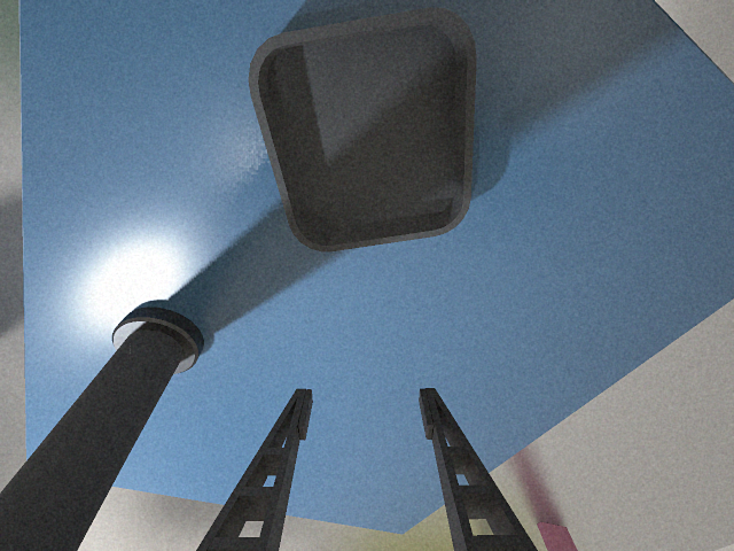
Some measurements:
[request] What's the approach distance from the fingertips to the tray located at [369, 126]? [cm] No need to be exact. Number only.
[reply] 19
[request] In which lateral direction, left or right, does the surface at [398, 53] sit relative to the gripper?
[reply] right
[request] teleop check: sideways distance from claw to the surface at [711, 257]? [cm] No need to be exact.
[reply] 38 right
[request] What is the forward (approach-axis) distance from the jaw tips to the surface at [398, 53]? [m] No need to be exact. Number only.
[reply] 0.19
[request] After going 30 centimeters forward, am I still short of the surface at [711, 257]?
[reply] No.
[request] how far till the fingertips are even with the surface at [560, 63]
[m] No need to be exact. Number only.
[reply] 0.20
